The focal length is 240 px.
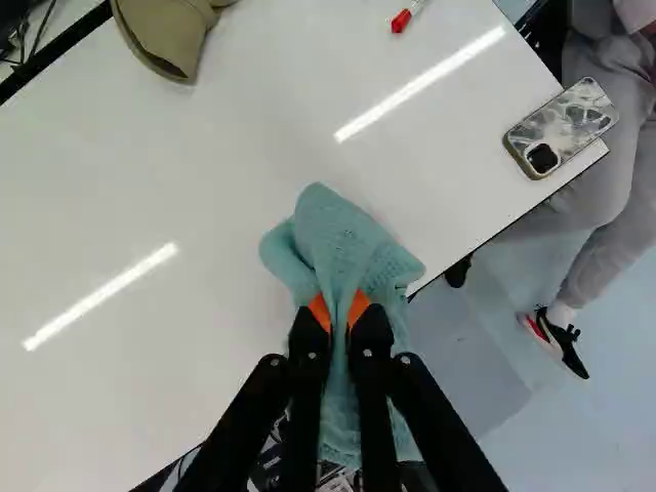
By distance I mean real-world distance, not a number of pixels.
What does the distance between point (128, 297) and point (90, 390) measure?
5.42 inches

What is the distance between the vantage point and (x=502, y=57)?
339 millimetres

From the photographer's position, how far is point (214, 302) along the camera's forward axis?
330mm

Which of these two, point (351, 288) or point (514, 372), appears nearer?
point (351, 288)

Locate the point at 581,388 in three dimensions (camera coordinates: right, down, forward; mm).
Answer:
(1092, 597, 1057)

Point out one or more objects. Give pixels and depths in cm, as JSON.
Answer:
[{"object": "beige cap", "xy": [169, 31], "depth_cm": 31.5}, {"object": "red-capped marker", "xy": [402, 21], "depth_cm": 32.6}, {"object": "phone", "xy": [564, 128], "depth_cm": 32.3}, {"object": "towel", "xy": [349, 241], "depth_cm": 19.7}]

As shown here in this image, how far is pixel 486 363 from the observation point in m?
1.07

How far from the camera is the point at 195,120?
1.120 ft

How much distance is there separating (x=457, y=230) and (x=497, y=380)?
108.5cm

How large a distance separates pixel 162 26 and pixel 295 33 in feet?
0.58

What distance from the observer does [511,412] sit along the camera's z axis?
3.483 feet

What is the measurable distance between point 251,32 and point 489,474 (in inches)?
19.85

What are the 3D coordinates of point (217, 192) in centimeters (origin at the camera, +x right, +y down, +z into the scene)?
(-16.4, -8.7, 33.7)

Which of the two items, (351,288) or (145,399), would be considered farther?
(145,399)

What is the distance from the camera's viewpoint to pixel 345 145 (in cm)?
33.7

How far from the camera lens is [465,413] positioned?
106.6 cm

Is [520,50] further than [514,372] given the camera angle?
No

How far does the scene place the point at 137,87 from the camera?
0.34 meters
